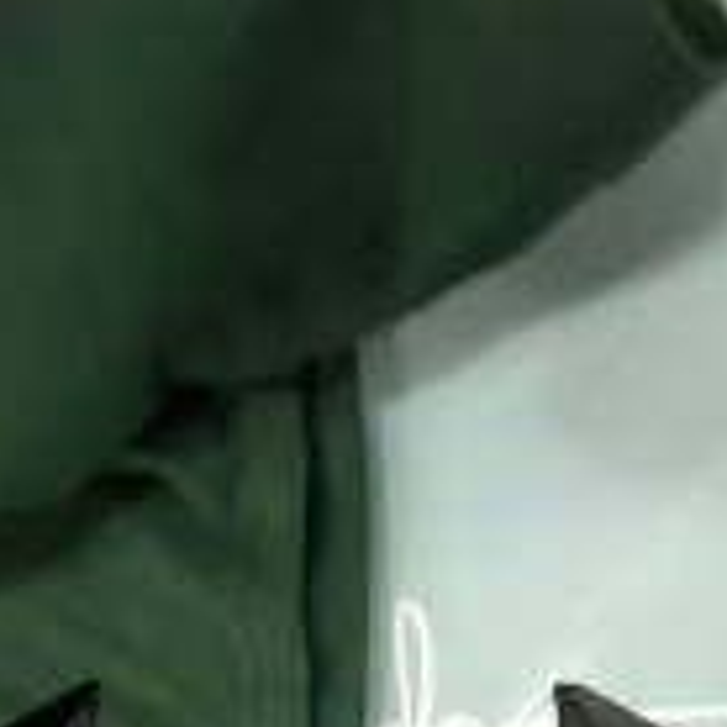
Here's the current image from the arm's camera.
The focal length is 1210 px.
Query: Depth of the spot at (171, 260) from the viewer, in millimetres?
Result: about 224 mm
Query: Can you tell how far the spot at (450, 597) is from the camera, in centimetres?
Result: about 22.2 cm
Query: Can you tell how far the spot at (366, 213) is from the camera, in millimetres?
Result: about 205 mm
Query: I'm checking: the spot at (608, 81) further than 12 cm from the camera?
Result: yes
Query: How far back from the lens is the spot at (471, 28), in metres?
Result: about 0.182 m
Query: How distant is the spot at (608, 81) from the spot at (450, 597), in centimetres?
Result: about 9.7 cm
